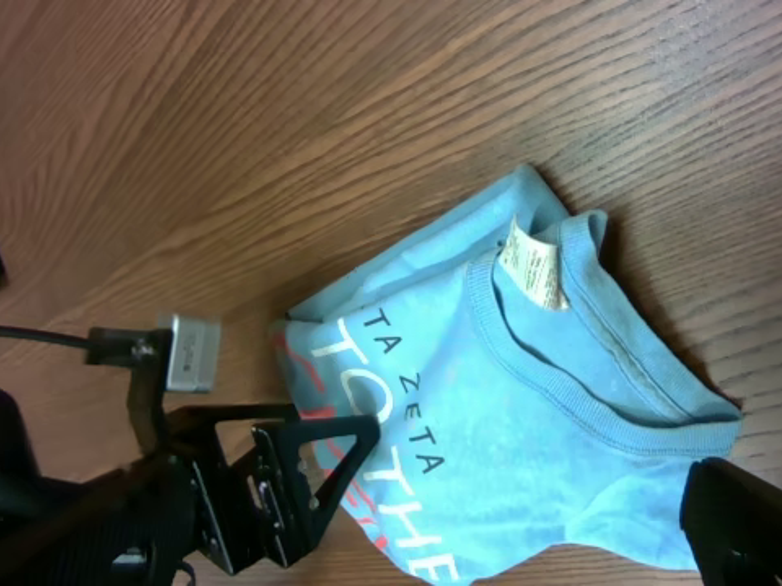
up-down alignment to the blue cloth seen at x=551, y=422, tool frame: 0.098 m down
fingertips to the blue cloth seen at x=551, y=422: 0.181 m
